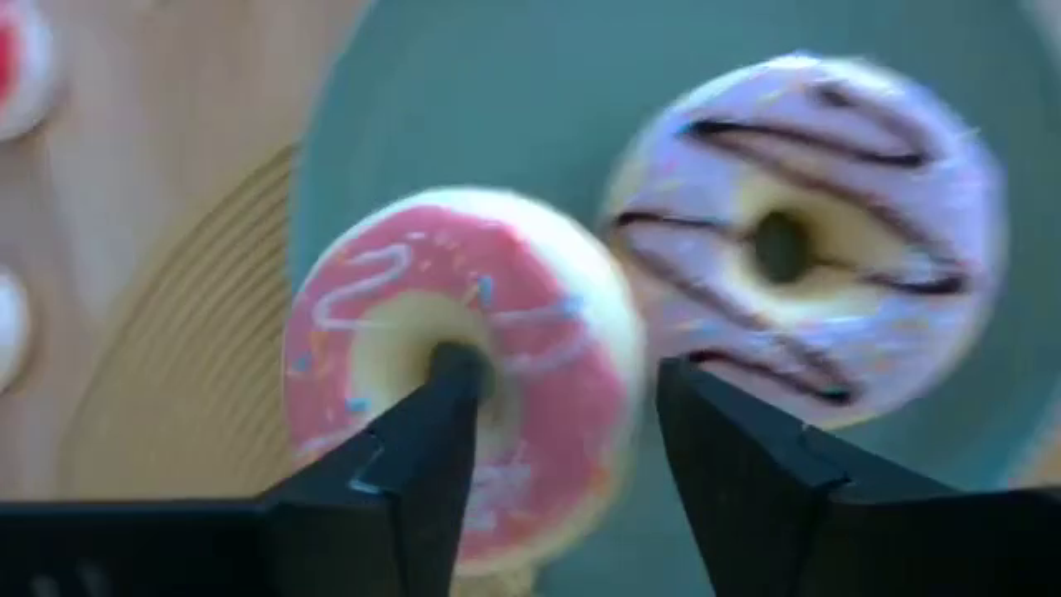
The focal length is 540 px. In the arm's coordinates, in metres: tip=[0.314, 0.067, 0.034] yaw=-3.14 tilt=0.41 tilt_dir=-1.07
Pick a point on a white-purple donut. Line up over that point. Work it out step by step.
White-purple donut: at (814, 232)
Spot straight below the gripper: (581, 390)
Error right in the picture ~ 0.049 m
Error up in the picture ~ 0.033 m
Picture right, in the arm's axes = (cos(yaw), sin(yaw)) = (cos(-3.14), sin(-3.14)) = (-1.000, -0.002)
Picture up, in the arm's axes = (-sin(yaw), cos(yaw)) = (0.002, -1.000)
Move = error right * picture right + error up * picture up = 0.049 * (-1.000, -0.002) + 0.033 * (0.002, -1.000) = (-0.049, -0.033) m
Target = tip + move = (0.314, 0.067) + (-0.049, -0.033) = (0.265, 0.034) m
Distance to move = sqrt((-0.049)**2 + (-0.033)**2) = 0.059 m
Lined up already (within 0.02 m)? 0.059 >= 0.02, so no
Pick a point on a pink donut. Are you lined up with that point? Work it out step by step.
Pink donut: at (456, 359)
Spot straight below the gripper: (581, 390)
Error right in the picture ~ -0.024 m
Error up in the picture ~ 0.006 m
Picture right, in the arm's axes = (cos(yaw), sin(yaw)) = (cos(-3.14), sin(-3.14)) = (-1.000, -0.002)
Picture up, in the arm's axes = (-sin(yaw), cos(yaw)) = (0.002, -1.000)
Move = error right * picture right + error up * picture up = -0.024 * (-1.000, -0.002) + 0.006 * (0.002, -1.000) = (0.024, -0.006) m
Target = tip + move = (0.314, 0.067) + (0.024, -0.006) = (0.338, 0.061) m
Distance to move = sqrt(0.024**2 + (-0.006)**2) = 0.025 m
Lined up (within 0.02 m)? 0.025 >= 0.02, so no
